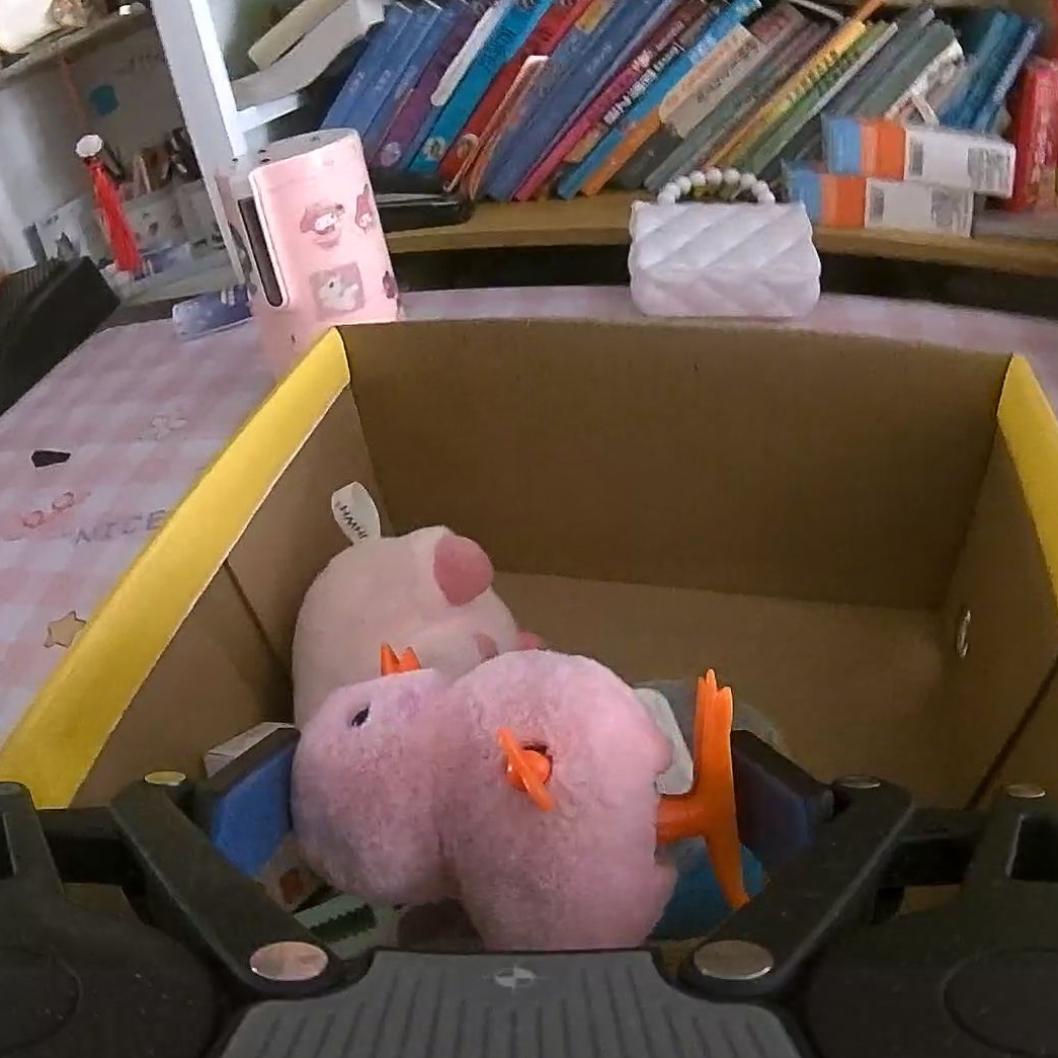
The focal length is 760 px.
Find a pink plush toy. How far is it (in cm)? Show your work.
Location: (415, 590)
Edge pixels: (292, 646), (492, 581)
Span in pixels = √((492 - 292)² + (646 - 581)²) = 210 px
True span ≈ 6.5 cm
Depth = focal length × true span / span in pixels = 760 × 6.5 / 210 = 23.5 cm
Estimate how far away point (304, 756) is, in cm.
11.9
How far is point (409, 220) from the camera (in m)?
0.576
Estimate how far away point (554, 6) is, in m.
0.467
